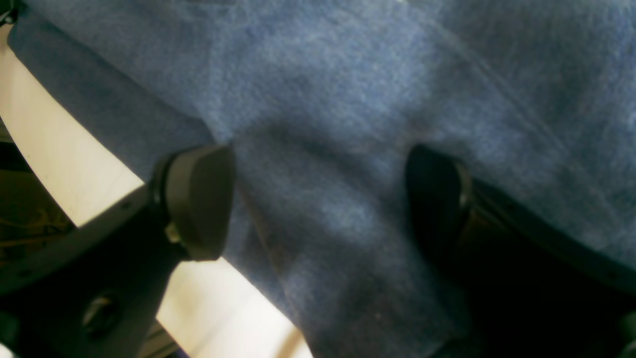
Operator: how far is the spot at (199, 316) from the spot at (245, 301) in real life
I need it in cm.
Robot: 4.2cm
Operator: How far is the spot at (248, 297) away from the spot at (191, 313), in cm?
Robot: 5.1cm
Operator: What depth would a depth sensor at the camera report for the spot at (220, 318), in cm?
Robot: 17.2cm
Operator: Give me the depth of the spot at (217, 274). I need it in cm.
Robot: 17.1cm
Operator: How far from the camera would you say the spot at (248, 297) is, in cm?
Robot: 16.2cm
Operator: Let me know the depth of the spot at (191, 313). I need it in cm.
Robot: 18.2cm
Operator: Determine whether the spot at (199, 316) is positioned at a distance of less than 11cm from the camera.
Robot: no
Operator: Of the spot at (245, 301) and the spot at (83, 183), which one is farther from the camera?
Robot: the spot at (83, 183)
